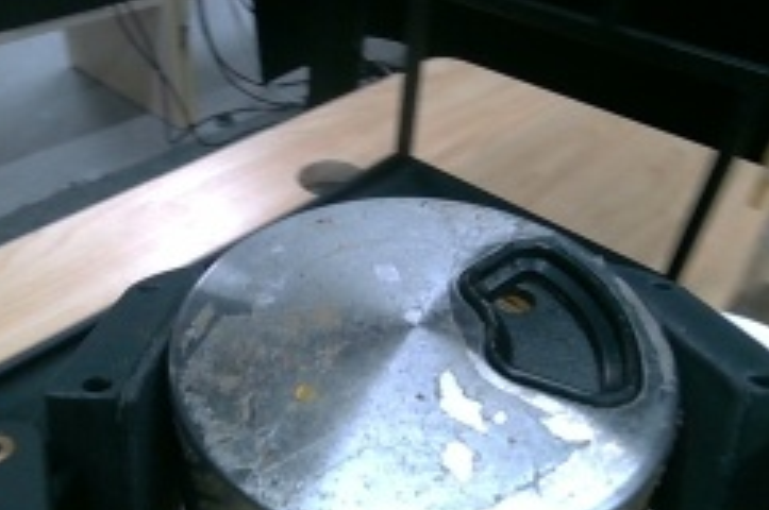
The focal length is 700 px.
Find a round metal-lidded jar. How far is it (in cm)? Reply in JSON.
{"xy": [425, 380], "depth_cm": 7.4}
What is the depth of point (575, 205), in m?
0.491
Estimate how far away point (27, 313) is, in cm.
38.3
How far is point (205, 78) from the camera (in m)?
2.143
